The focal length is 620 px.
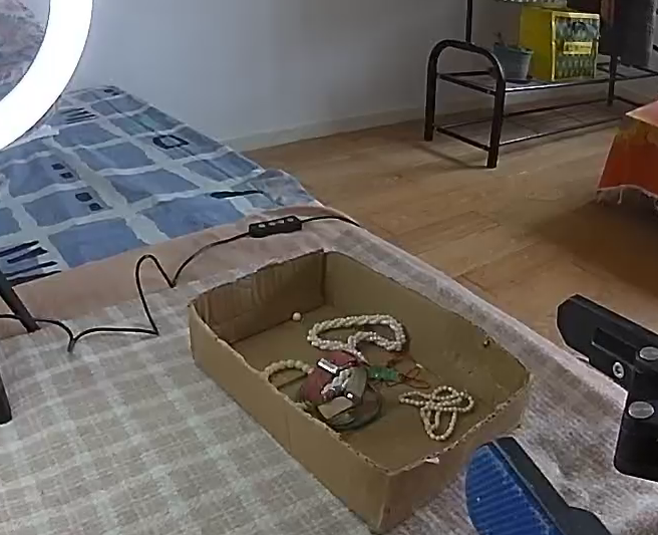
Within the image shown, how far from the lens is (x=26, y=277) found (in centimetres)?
69.7

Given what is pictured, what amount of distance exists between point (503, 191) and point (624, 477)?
1473 millimetres

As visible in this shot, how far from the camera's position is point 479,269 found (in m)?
1.40

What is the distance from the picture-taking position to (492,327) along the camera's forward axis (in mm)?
595

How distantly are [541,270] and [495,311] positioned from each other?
821mm

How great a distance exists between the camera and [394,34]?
2208mm

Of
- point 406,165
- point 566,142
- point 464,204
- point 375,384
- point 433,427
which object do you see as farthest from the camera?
point 566,142

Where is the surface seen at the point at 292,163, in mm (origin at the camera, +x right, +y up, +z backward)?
(-114, 335, -1970)

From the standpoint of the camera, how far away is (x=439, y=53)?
2.07 metres

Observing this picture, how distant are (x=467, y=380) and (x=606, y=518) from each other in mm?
173

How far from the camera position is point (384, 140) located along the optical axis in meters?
2.20

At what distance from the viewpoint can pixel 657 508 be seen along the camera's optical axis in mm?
404

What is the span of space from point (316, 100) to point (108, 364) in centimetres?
174.2

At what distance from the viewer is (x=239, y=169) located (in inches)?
40.84

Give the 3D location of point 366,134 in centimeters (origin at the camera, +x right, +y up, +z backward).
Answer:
(14.7, 48.8, -225.2)

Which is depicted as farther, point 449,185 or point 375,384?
point 449,185

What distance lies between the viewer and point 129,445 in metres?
0.45

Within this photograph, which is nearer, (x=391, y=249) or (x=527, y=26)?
(x=391, y=249)

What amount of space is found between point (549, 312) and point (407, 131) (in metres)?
1.22

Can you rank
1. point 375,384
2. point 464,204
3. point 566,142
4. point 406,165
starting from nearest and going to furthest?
point 375,384 < point 464,204 < point 406,165 < point 566,142

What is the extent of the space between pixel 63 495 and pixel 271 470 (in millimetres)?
155

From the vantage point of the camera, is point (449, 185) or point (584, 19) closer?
point (449, 185)

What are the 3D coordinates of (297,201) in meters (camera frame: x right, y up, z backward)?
(-0.047, 0.099, -0.925)
